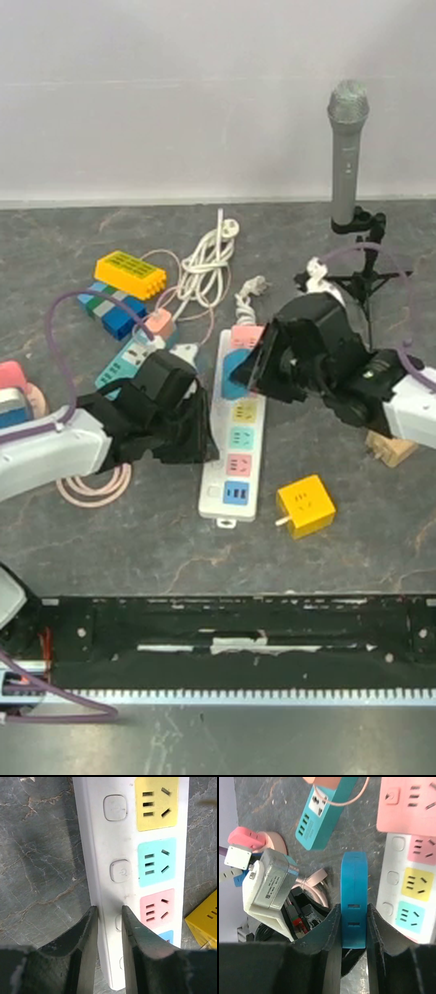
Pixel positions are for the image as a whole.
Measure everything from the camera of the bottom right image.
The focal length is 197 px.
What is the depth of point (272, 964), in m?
0.036
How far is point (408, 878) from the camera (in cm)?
23.1
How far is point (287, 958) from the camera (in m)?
0.042
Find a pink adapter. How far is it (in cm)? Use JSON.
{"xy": [419, 803], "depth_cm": 15.2}
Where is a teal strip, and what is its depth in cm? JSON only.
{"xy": [322, 816], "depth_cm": 29.9}
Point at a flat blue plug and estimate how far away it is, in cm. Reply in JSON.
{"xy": [353, 889], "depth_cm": 12.3}
